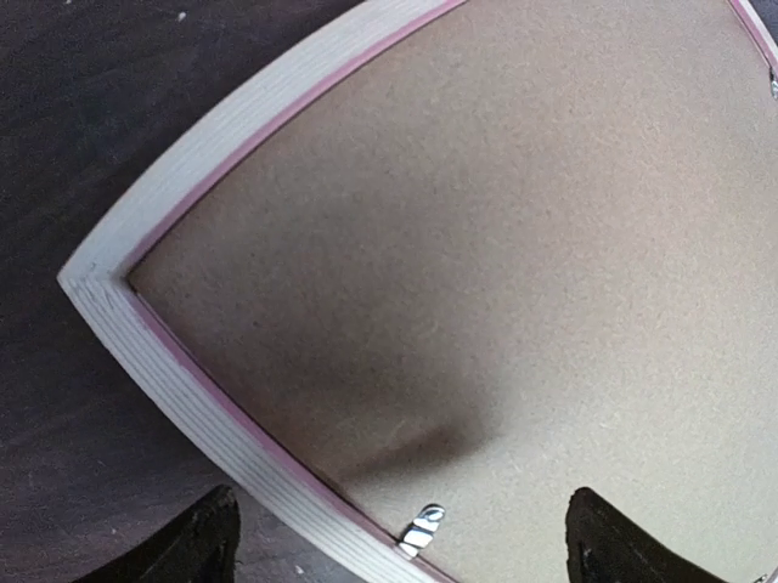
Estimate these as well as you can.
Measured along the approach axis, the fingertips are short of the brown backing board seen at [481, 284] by 2.0 in.
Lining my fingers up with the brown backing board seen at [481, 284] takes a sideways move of 0.9 in to the right.
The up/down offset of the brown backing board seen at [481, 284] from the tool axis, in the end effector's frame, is 1.6 in up.
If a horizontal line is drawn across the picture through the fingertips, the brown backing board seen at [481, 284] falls above it.
